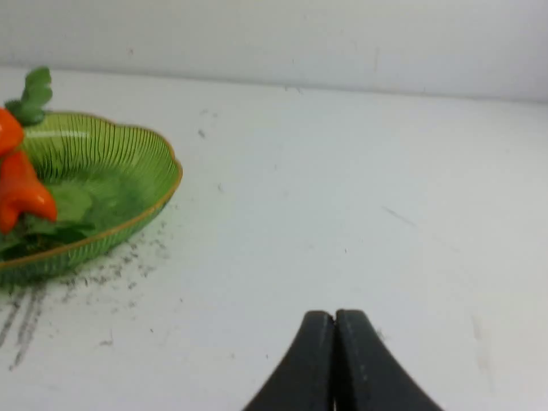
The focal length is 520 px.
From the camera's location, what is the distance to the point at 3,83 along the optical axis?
70.8cm

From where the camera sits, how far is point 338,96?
0.731 meters

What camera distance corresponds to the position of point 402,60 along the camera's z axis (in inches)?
28.78

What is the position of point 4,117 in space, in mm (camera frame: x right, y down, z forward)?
(-232, -76, 475)

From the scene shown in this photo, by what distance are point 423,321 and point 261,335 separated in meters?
0.107

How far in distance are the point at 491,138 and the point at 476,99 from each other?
0.156m

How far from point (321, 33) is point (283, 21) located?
0.177 feet

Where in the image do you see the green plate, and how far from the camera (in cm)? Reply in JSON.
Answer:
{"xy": [115, 165], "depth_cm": 49.4}

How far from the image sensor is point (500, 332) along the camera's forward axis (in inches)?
12.87

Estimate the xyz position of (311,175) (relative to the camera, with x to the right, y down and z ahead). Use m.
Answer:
(0.038, -0.030, 0.514)

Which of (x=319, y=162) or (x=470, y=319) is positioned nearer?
(x=470, y=319)

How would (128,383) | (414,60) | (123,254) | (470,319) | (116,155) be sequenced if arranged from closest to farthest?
(128,383) < (470,319) < (123,254) < (116,155) < (414,60)

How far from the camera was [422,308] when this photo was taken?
34.6 cm

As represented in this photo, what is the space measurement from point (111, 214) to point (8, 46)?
458 mm

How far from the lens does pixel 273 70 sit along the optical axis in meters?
0.752

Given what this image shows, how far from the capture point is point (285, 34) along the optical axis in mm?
721

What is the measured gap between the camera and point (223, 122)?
0.623 meters

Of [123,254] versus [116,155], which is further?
[116,155]
